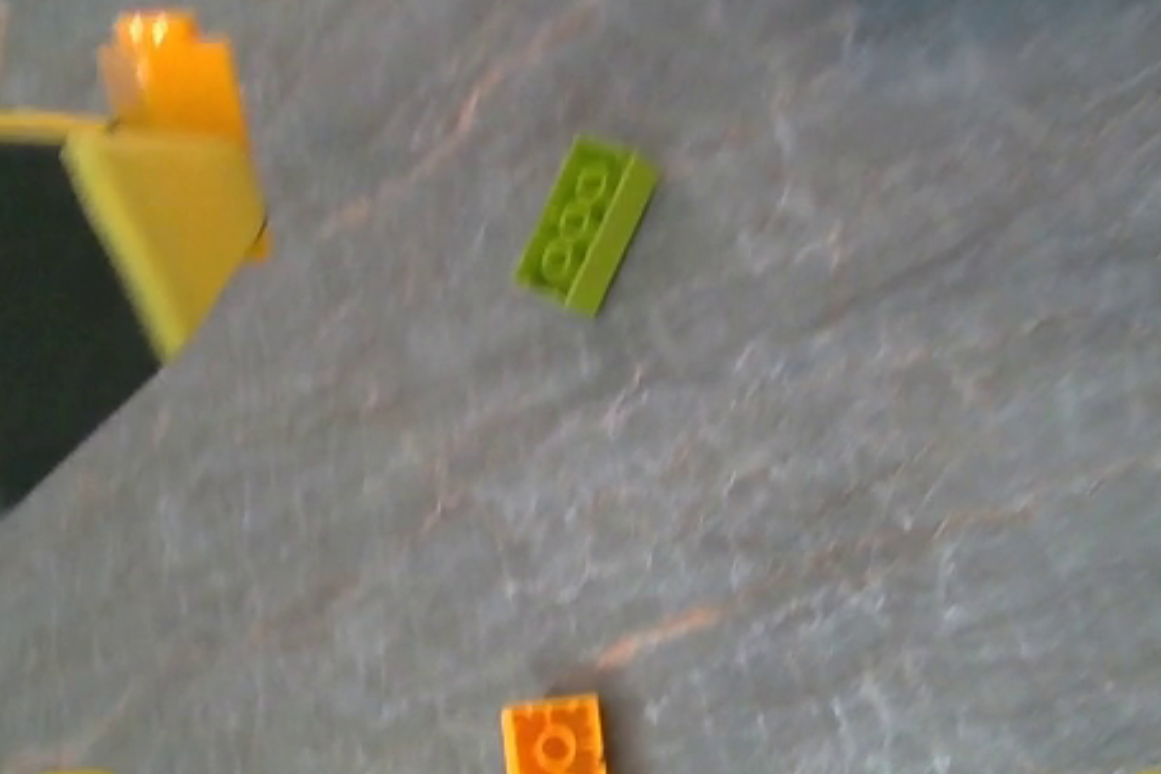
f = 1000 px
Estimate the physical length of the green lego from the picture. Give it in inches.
~2.5 in
